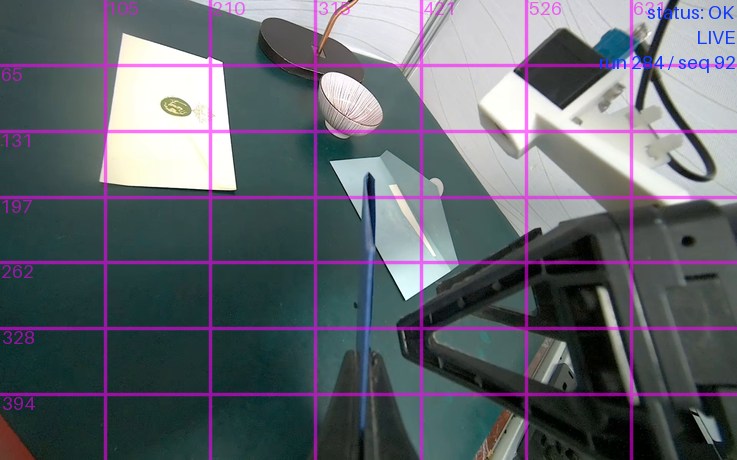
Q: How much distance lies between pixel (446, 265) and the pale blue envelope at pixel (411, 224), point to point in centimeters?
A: 8.2
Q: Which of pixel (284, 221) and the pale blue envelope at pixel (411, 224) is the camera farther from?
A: pale blue envelope at pixel (411, 224)
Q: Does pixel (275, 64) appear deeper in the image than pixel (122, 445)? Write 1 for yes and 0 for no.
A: 1
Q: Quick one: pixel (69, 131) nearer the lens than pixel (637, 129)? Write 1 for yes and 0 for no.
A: 0
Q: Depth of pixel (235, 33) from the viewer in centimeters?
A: 43.8
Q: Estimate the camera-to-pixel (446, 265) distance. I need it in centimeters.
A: 40.2
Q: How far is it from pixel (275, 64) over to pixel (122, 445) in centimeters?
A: 48.3
